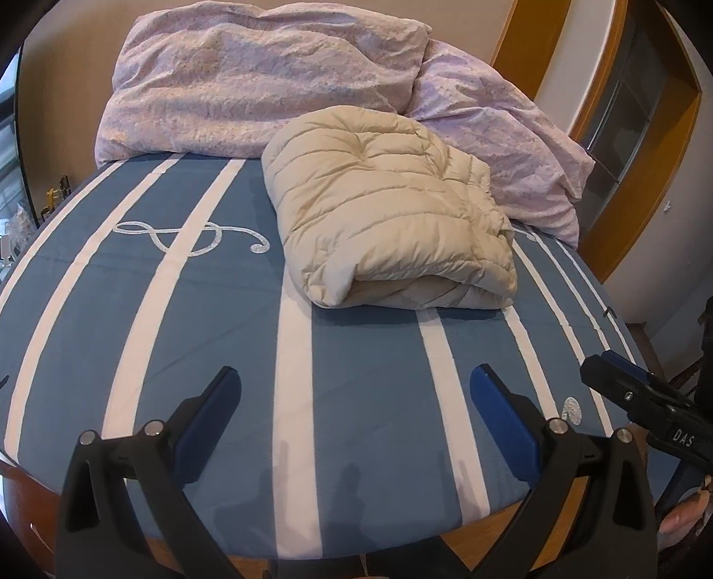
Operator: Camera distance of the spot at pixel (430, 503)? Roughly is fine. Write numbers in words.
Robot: Fifteen centimetres
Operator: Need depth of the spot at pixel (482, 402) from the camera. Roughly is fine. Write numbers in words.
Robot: Ten centimetres
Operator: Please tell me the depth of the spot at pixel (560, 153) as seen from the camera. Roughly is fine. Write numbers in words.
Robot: Forty-nine centimetres
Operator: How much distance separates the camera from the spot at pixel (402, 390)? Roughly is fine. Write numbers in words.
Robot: Twenty-one centimetres
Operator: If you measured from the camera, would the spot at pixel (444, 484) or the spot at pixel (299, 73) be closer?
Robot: The spot at pixel (444, 484)
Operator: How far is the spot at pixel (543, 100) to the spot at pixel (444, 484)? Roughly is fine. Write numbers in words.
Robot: Eighty-eight centimetres
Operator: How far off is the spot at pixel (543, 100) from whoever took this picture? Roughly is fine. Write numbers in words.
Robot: Fifty centimetres
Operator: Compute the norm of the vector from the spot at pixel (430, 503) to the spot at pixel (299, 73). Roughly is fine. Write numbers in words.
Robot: Fifty-nine centimetres
